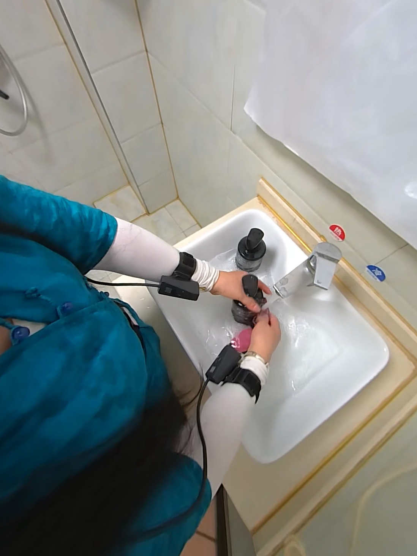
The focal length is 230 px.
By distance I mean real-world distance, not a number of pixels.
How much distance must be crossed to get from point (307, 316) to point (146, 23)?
44.70 inches

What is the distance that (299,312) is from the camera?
59.8 cm

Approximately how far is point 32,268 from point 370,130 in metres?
0.496

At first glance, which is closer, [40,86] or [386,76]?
[386,76]

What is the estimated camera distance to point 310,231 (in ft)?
2.195

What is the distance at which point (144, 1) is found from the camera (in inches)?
29.20

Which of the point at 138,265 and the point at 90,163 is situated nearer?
the point at 138,265

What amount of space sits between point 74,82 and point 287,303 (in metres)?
1.313

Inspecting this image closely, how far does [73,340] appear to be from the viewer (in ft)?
0.686

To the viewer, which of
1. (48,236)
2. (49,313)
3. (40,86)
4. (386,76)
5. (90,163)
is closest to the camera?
(49,313)

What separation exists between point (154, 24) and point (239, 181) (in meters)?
0.595

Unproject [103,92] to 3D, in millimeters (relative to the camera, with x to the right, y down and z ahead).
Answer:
(-444, -781, 955)

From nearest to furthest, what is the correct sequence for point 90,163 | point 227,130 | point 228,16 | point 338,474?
point 338,474 < point 228,16 < point 227,130 < point 90,163

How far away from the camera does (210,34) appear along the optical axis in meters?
0.612

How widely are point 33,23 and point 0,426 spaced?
54.32 inches

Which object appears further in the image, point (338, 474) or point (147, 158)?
point (147, 158)

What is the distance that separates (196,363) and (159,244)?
0.852 feet

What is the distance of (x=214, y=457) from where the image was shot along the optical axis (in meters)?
0.305

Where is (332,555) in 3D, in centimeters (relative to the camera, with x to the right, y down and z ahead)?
(19.0, 42.7, 35.0)

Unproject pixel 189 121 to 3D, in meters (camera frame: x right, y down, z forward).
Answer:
(-0.077, -0.641, 0.931)

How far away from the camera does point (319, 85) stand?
1.240ft

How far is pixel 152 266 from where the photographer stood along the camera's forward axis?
38.8 cm

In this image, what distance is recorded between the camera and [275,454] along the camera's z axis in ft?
1.390
